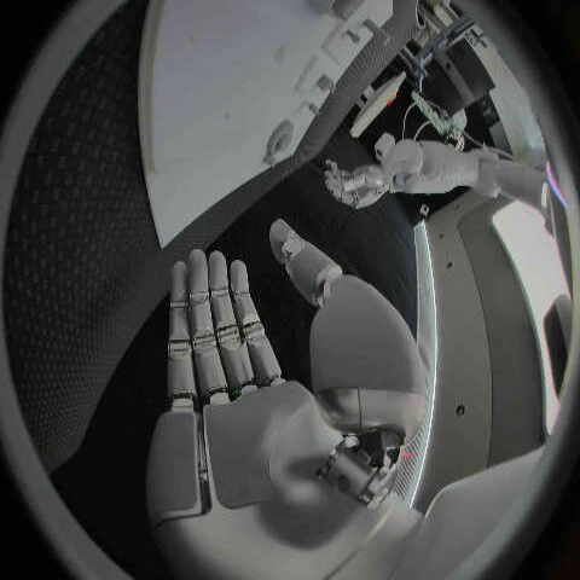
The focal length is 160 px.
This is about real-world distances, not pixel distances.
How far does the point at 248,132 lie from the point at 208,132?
0.232ft

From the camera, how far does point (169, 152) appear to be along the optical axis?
102 millimetres

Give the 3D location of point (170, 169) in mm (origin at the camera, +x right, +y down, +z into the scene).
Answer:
(-111, -93, 117)

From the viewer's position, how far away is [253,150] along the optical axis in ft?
0.719

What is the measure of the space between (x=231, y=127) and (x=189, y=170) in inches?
2.48

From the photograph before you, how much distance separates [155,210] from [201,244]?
0.172m

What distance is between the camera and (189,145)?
116 mm

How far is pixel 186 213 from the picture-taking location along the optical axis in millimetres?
189

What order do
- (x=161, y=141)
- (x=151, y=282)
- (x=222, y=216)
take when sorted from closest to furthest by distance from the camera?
(x=161, y=141)
(x=151, y=282)
(x=222, y=216)

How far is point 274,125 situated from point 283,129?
3.0cm

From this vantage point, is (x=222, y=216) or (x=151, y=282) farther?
(x=222, y=216)

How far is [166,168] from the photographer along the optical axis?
11.0 centimetres

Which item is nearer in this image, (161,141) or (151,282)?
(161,141)

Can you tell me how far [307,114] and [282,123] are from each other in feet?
0.316

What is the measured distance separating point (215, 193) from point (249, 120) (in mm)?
104

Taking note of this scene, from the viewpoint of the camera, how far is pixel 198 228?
0.256 meters

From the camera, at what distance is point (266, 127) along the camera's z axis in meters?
0.197

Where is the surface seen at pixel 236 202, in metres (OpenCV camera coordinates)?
(-0.107, -0.151, 0.323)

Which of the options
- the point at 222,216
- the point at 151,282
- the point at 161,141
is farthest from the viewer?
the point at 222,216

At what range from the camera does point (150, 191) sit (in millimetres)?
109

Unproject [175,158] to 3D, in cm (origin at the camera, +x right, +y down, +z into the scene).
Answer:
(-10.4, -9.9, 11.3)

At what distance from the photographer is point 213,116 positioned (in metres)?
0.114
